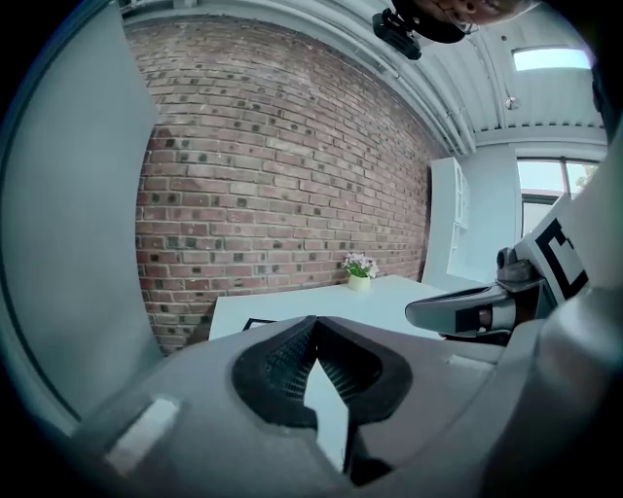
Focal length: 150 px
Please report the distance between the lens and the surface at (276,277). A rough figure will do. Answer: Approx. 67 cm
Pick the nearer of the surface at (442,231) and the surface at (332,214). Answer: The surface at (332,214)
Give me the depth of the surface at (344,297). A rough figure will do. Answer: Approx. 67 cm
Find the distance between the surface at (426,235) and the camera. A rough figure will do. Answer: Approx. 133 cm
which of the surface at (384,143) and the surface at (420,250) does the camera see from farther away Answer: The surface at (420,250)
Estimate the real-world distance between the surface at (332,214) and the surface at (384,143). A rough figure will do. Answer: Approx. 73 cm
